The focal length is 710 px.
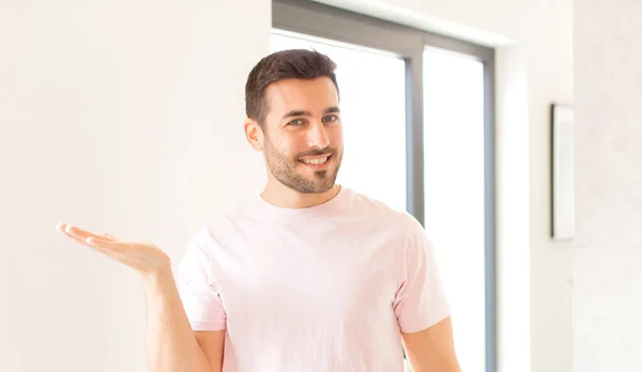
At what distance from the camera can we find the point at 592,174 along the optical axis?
4.92ft

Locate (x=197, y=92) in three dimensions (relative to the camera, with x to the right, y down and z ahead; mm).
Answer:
(-302, -229, 1745)

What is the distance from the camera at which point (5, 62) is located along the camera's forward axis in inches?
54.4

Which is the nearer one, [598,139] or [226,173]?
[598,139]

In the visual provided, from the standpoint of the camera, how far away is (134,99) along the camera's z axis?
1.60 m

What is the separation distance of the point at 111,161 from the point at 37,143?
0.57 feet

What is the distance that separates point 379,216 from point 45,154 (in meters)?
0.68

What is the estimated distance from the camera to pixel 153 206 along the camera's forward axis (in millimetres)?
1646

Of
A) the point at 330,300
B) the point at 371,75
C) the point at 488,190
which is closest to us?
the point at 330,300

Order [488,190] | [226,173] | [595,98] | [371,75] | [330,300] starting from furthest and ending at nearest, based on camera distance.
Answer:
[488,190] > [371,75] > [226,173] > [595,98] > [330,300]

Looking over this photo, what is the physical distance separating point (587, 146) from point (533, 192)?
5.57 ft

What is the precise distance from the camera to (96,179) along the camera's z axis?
1.53 metres

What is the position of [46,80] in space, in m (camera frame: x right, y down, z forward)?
(-0.56, -0.21, 1.44)

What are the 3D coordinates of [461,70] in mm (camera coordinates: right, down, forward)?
(635, -524, 3225)

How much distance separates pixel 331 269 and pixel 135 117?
0.63 meters

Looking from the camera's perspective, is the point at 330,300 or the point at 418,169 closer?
the point at 330,300

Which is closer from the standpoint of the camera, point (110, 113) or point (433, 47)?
point (110, 113)

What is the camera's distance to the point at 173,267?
1.70 metres

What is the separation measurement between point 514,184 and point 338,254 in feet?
6.81

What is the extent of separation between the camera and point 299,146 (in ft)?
4.13

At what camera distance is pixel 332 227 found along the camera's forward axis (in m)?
1.32

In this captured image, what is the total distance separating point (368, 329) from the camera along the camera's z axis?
4.14ft

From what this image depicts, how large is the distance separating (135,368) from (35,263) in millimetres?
346
